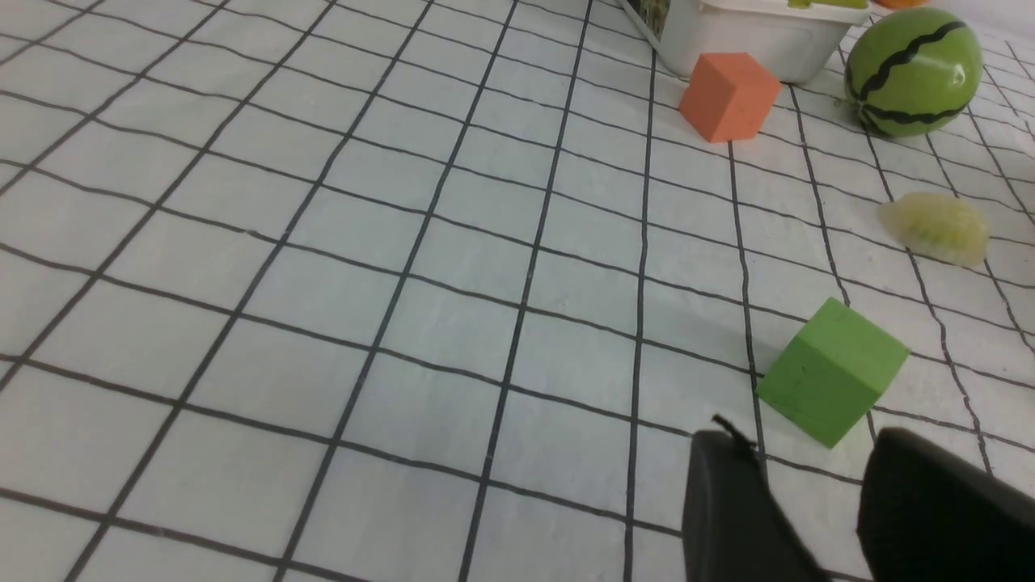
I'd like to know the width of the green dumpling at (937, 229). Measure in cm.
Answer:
Approximately 3.4 centimeters.
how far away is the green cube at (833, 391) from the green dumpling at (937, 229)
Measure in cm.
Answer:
Approximately 17.4 centimeters.
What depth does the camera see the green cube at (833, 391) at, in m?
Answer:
Approximately 0.262 meters.
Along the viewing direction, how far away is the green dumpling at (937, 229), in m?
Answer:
Approximately 0.382 meters.
